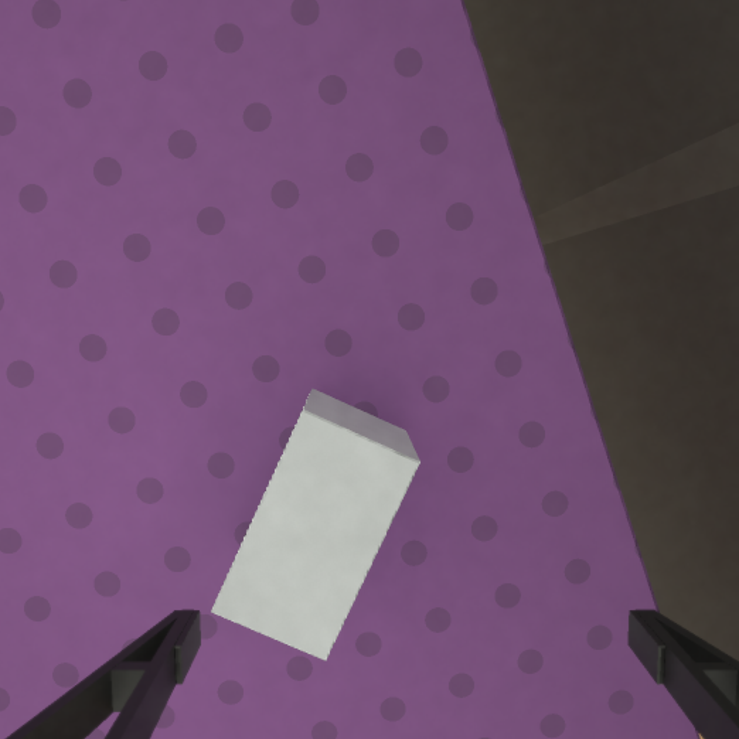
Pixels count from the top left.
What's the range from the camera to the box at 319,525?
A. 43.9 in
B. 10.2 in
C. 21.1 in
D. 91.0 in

B

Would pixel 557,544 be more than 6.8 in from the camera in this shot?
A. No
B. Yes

B

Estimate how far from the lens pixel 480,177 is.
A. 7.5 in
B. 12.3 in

B

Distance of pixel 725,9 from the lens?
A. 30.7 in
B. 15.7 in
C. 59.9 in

B

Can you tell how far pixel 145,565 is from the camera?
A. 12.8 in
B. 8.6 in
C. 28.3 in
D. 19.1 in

A

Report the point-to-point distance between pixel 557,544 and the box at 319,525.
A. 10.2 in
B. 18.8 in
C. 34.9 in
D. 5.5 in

D

